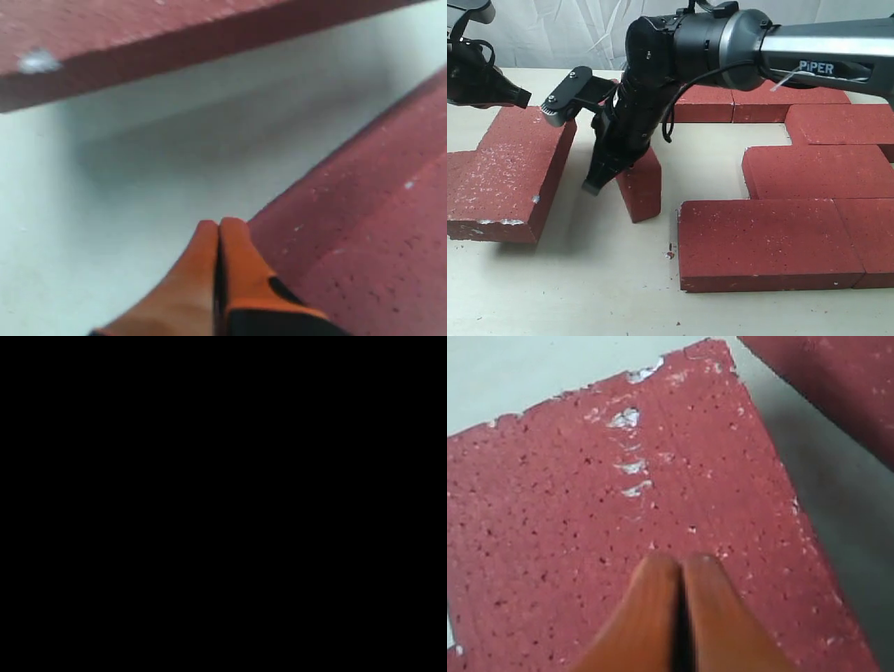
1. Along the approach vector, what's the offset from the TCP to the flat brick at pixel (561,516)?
About 0.087m.
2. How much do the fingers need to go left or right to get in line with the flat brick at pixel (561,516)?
Left by 0.039m.
